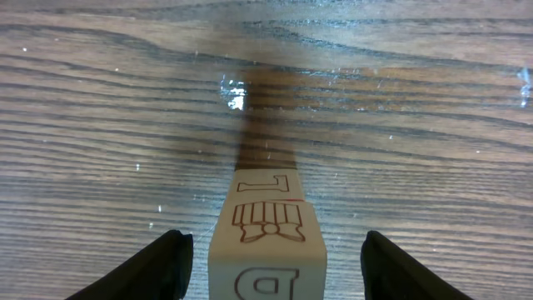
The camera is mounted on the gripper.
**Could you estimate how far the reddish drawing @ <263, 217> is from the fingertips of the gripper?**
About 17 mm.

